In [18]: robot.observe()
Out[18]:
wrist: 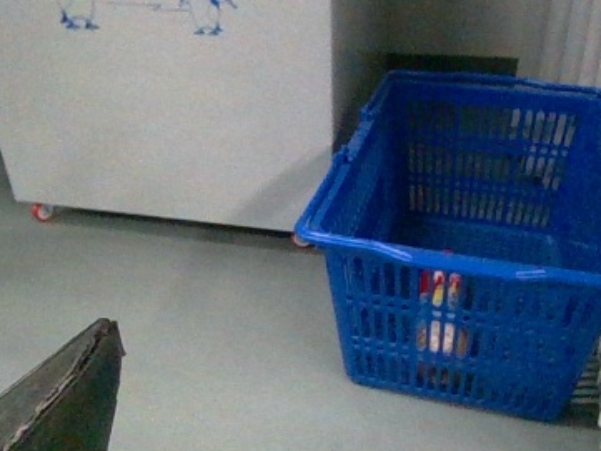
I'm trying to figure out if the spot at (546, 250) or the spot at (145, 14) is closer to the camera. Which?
The spot at (145, 14)
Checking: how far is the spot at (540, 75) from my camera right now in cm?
Approx. 126.9 centimeters
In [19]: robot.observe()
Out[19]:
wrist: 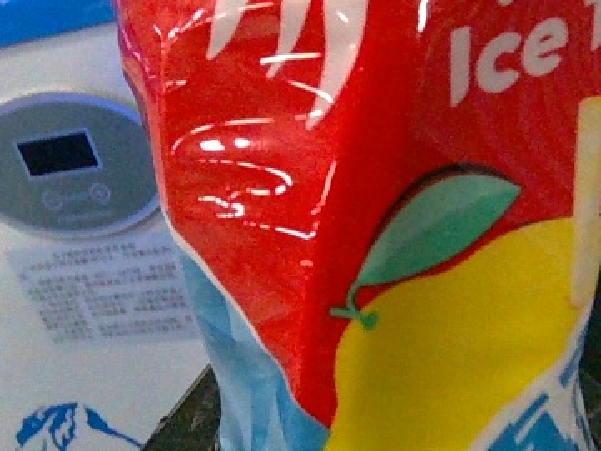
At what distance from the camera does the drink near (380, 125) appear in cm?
Approx. 5.9 centimeters
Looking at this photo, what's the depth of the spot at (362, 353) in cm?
Approx. 6.2 centimeters
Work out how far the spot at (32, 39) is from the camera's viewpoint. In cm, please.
Approx. 25.8 centimeters
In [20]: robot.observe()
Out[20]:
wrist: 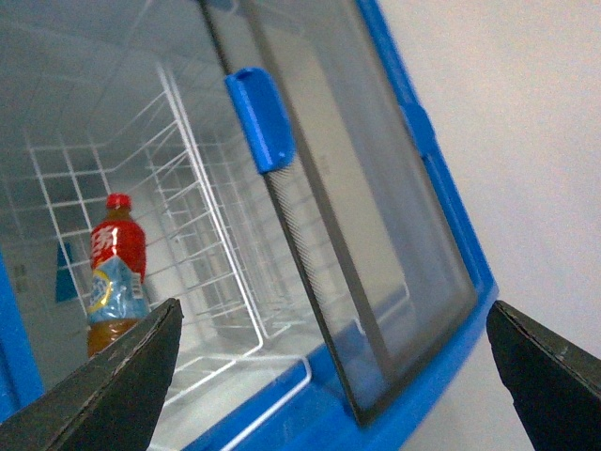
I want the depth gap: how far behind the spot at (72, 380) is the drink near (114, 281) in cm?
Approx. 33.5 centimeters
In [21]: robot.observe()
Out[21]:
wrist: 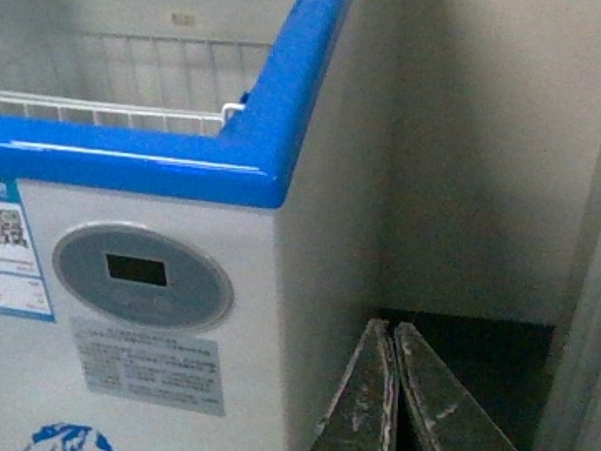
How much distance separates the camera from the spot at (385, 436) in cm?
Approx. 7.5 centimeters
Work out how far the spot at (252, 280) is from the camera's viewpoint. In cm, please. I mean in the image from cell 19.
Approx. 6.4 centimeters
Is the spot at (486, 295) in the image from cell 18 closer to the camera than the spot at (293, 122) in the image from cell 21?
No
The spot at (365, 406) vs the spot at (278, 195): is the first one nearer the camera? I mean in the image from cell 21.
Yes
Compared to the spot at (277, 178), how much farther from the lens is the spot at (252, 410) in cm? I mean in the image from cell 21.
Approx. 10.1 centimeters
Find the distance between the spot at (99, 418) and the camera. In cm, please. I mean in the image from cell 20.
Approx. 6.6 centimeters
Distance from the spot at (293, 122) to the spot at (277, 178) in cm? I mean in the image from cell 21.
Approx. 4.6 centimeters
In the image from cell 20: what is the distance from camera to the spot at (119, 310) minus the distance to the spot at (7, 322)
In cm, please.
Approx. 17.1 centimeters
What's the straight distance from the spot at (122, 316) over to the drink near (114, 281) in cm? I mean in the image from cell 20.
Approx. 4.2 centimeters
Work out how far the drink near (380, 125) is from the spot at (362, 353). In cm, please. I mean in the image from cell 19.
Approx. 2.1 centimeters
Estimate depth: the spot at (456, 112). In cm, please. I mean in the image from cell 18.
Approx. 95.1 centimeters
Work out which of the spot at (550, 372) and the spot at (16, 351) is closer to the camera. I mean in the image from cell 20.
The spot at (550, 372)
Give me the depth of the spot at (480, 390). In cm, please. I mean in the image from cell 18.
Approx. 75.1 centimeters
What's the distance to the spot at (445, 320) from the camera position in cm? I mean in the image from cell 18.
Approx. 70.4 centimeters
